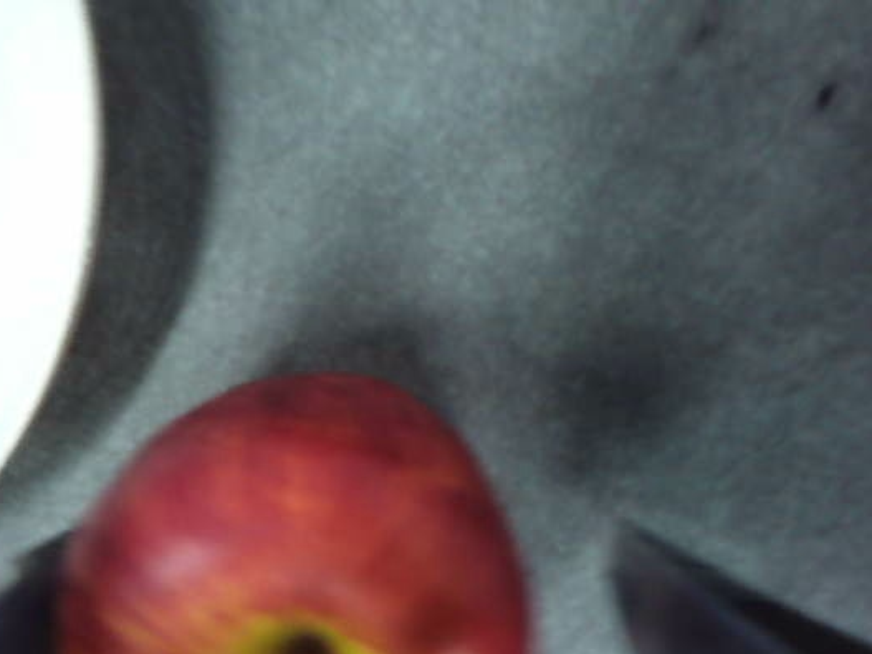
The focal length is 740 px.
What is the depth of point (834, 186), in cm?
13.7
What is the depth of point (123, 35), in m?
0.148
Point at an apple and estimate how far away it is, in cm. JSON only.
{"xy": [293, 578], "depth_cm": 9.2}
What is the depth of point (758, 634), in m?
0.093
